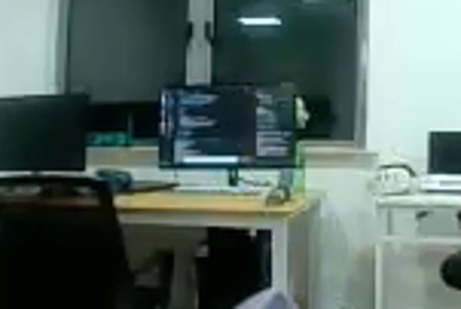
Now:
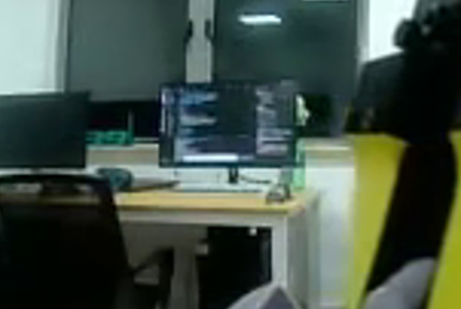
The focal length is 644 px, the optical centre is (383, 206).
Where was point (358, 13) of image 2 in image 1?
[358, 15]
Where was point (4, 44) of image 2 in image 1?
[4, 46]
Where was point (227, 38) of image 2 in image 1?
[226, 40]
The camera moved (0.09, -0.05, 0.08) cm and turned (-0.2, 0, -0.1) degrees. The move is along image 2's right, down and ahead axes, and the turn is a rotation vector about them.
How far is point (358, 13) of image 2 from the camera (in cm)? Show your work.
Same point in image 1: (358, 15)
Lens distortion: too large to triangulate
Depth by eye: about 290.4 cm
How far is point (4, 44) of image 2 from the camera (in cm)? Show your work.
Same point in image 1: (4, 46)
Lens distortion: too large to triangulate
Depth by eye: about 274.8 cm
